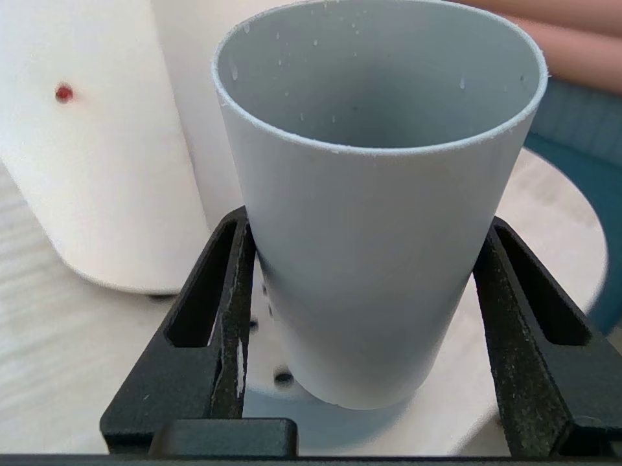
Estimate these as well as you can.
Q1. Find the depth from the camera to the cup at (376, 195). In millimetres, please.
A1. Approximately 75 millimetres.

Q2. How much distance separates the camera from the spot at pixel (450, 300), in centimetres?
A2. Approximately 11.0 centimetres.

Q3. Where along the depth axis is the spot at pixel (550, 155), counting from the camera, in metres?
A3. Approximately 0.947 metres.

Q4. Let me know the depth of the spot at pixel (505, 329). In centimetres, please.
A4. Approximately 9.7 centimetres.

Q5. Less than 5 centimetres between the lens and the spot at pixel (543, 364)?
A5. No.

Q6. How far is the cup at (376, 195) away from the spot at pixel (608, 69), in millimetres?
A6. Approximately 991 millimetres.

